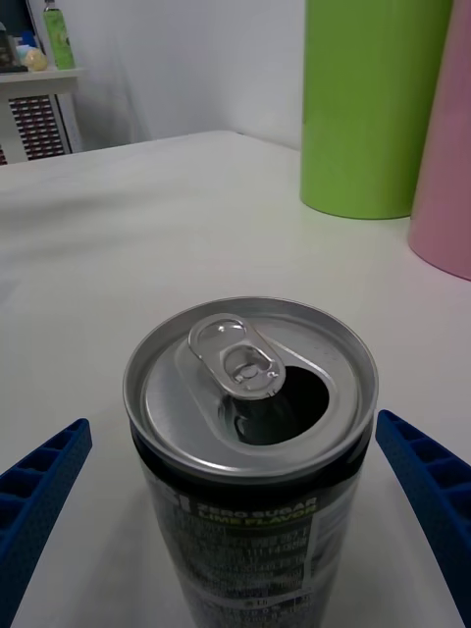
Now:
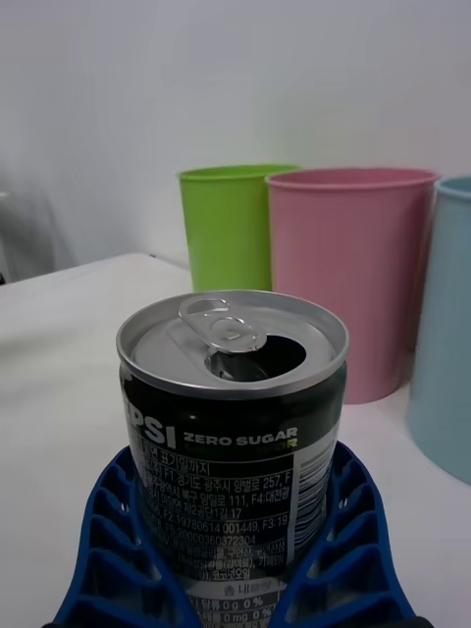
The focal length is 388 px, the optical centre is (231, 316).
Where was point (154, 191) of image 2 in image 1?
[252, 41]
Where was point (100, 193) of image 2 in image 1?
[185, 57]
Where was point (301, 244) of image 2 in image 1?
out of view
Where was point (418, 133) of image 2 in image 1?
out of view
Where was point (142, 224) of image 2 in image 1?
[233, 90]
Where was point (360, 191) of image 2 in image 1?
out of view
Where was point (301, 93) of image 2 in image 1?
out of view
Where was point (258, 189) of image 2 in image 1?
out of view
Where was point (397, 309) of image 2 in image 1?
out of view
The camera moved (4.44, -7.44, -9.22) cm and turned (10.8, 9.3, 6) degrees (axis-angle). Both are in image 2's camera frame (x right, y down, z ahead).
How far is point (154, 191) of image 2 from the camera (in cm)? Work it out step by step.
Match in image 1: (252, 41)
Lens distortion: too large to triangulate
Depth ≈ 83.0 cm
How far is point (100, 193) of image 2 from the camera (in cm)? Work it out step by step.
Match in image 1: (185, 57)
Lens distortion: too large to triangulate
Depth ≈ 103.6 cm
